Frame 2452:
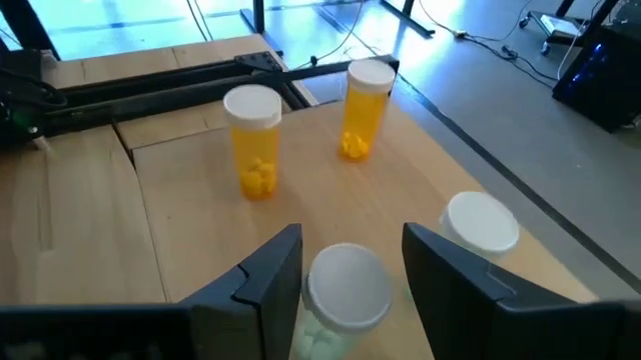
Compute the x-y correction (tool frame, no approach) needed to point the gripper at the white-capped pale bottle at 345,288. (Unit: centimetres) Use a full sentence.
To aim the arm at the white-capped pale bottle at 345,288, jog it 0.6 cm left and 0.4 cm down.
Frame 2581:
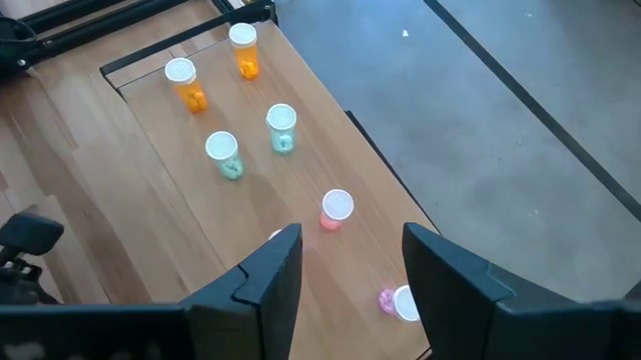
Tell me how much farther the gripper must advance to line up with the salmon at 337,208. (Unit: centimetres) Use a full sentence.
The fingertips would draw even with the salmon at 337,208 after a forward move of 15.0 cm.
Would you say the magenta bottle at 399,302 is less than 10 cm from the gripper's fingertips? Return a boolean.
False
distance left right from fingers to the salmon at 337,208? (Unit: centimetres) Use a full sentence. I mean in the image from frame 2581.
Measured left/right from the fingertips, the salmon at 337,208 sits 0.3 cm left.
